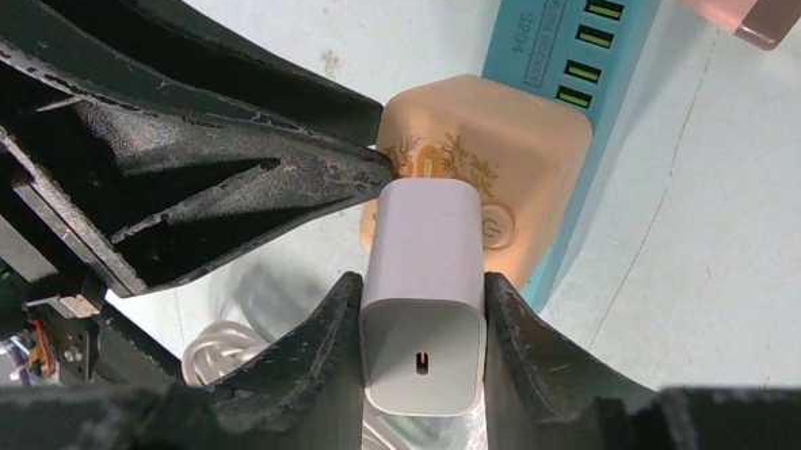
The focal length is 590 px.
(1) Toward the white plug at [420, 313], how far does the round power button at [496, 212] need to go in each camera direction: left/right, up/down, forward/back? In cm, please. Use signs: + is right and up and forward.
Solution: [-2.1, -2.1, -4.7]
(2) Given a maximum jaw aperture of 1cm, is the white plug at [420, 313] too wide to be grasped between the jaws? True or false?
Solution: True
